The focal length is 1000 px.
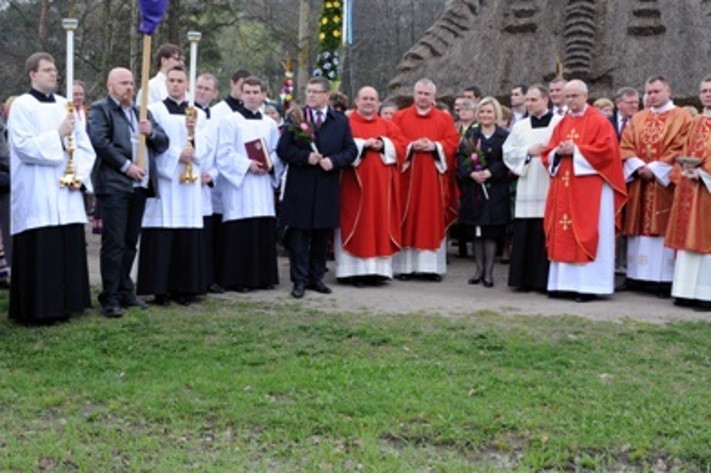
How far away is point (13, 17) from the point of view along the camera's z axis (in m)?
36.1

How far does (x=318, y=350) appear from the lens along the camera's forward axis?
715cm

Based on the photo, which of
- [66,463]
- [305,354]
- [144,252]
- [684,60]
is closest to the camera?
[66,463]

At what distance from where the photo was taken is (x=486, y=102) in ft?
35.0

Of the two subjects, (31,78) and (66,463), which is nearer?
(66,463)

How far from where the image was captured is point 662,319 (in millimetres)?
8690

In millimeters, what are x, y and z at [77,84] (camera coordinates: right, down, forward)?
(-2980, -1631, 10594)

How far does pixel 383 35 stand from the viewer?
48501 mm

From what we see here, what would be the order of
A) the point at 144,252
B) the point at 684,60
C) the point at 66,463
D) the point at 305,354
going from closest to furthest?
the point at 66,463, the point at 305,354, the point at 144,252, the point at 684,60

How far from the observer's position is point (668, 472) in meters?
4.99

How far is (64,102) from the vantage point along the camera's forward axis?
771cm

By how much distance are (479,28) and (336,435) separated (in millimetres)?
13657

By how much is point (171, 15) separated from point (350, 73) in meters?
21.1

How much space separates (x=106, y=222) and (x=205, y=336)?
1390mm

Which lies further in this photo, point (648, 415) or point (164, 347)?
point (164, 347)

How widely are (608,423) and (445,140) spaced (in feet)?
18.8

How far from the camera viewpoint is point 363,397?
5.91m

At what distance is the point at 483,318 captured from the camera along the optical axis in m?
8.44

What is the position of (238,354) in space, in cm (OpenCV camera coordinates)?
(-82, 82, 700)

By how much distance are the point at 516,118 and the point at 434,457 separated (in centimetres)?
730

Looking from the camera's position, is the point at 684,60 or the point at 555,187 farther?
the point at 684,60

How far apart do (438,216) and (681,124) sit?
2.63 m

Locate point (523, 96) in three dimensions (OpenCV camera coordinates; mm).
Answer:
(1940, -1616, 11544)
